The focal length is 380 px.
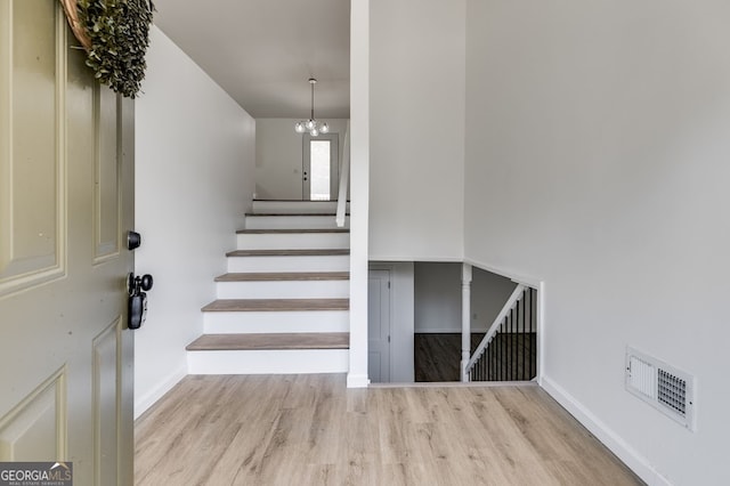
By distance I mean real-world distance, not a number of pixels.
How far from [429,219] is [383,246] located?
544 millimetres

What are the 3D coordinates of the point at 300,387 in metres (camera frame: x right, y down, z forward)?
(-0.40, 0.90, 2.39)

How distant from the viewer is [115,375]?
40.9 inches

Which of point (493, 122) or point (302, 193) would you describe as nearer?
point (493, 122)

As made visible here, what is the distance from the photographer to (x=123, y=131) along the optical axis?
3.55ft

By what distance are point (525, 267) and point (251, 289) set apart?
2.15m

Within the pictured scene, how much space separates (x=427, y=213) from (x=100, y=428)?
331 centimetres

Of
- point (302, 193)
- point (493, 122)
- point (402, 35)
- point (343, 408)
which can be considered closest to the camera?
point (343, 408)

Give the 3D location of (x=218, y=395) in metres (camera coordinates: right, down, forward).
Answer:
(-0.88, 0.91, 2.28)

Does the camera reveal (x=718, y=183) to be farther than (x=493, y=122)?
No

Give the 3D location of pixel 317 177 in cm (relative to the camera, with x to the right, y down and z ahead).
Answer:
(-109, -151, 877)

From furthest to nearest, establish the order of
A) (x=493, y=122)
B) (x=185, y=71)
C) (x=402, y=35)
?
1. (x=402, y=35)
2. (x=493, y=122)
3. (x=185, y=71)

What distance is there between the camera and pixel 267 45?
4582 millimetres

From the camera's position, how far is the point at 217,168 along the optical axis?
128 inches

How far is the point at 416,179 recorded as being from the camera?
3.84 metres

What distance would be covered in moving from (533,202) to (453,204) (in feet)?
4.71

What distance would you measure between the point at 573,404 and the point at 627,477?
488 millimetres

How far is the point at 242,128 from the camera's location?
403 centimetres

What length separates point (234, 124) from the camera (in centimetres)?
372

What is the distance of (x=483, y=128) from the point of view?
10.9ft

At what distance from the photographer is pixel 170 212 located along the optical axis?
7.62 feet

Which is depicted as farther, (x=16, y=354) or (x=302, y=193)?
(x=302, y=193)

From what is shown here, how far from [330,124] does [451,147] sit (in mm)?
5126
